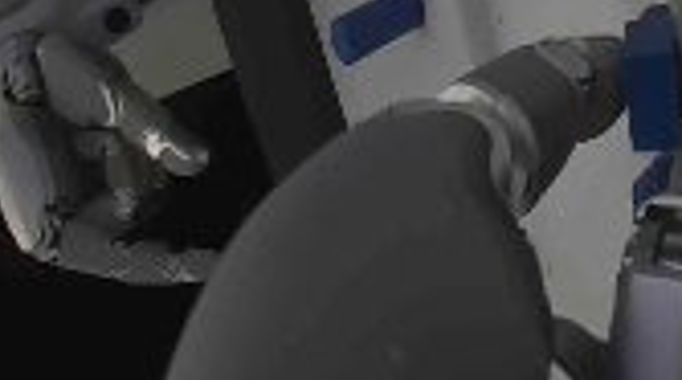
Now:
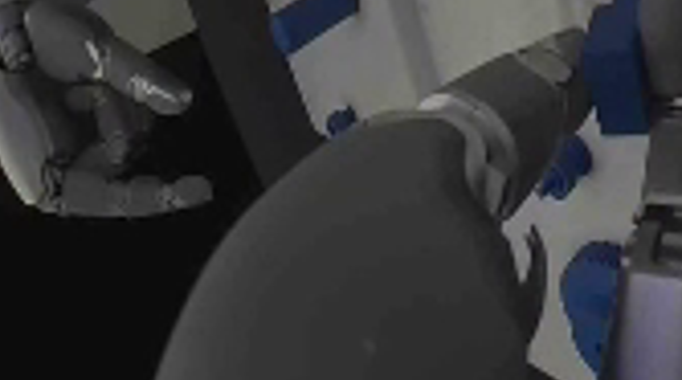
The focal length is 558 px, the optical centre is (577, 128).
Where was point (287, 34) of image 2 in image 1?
[348, 43]
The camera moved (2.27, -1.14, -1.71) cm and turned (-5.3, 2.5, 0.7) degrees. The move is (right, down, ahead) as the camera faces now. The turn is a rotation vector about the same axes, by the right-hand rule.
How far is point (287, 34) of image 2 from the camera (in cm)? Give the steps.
Same point in image 1: (348, 43)
Lens distortion: too large to triangulate
Depth by eye ≈ 20.2 cm
